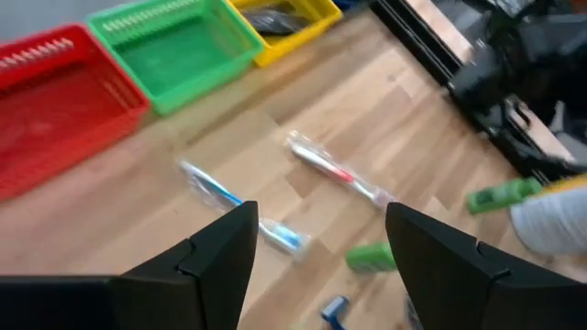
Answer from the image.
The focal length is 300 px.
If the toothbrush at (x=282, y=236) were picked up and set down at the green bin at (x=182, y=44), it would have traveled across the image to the left.
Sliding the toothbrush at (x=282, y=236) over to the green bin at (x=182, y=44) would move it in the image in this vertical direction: up.
